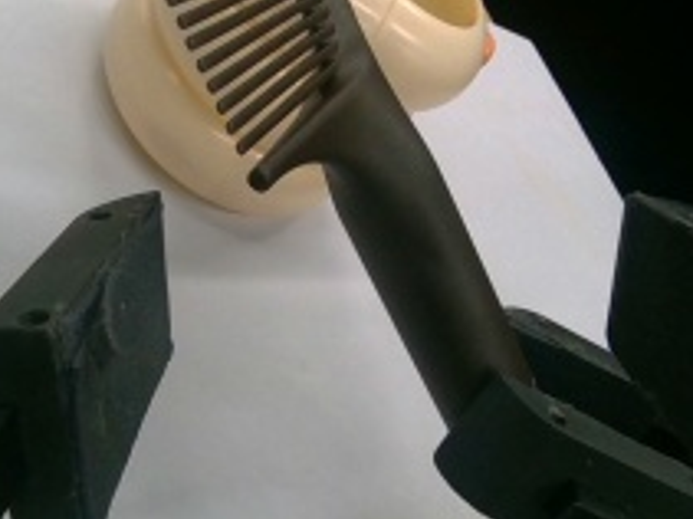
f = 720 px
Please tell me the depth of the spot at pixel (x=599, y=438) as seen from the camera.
Close to 120 millimeters.
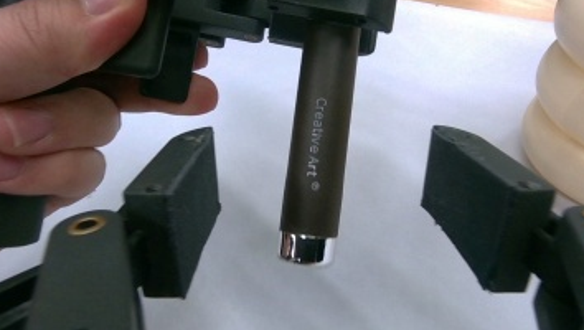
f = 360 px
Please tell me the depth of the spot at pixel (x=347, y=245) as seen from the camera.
Close to 189 millimeters.
